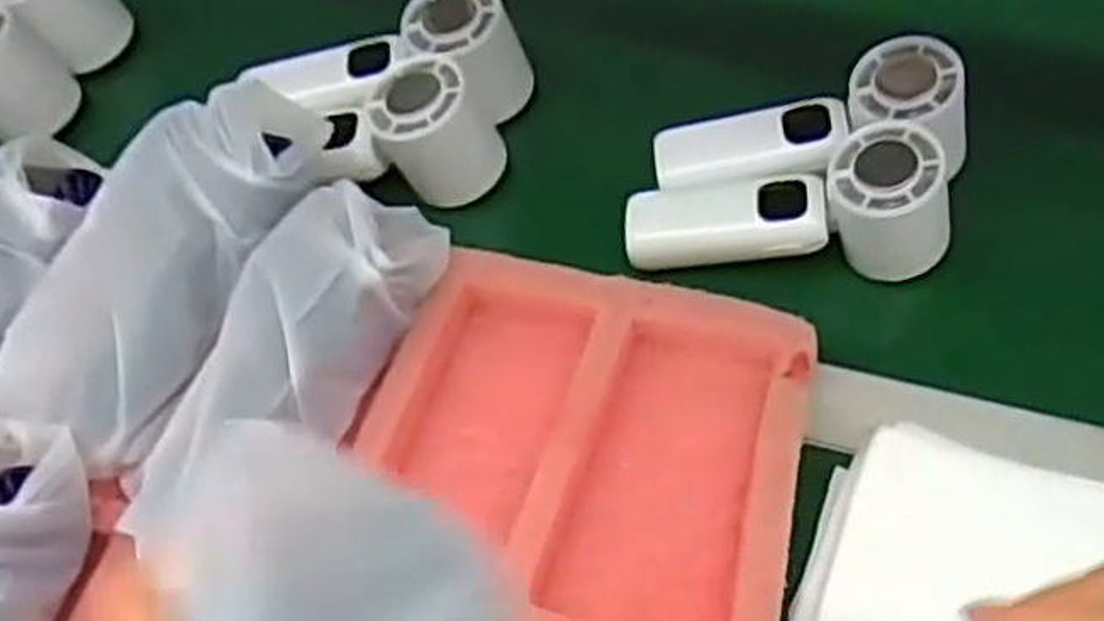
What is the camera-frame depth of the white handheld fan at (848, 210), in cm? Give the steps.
Edges: (626, 205), (951, 205)
True size across the line of sight ≈ 16.0 cm
Size in pixels = 951 - 626 = 325 px
Focal length ≈ 1080 px
Distance from the camera = focal length · true size / size in pixels = 1080 · 16.0 / 325 = 53.2 cm
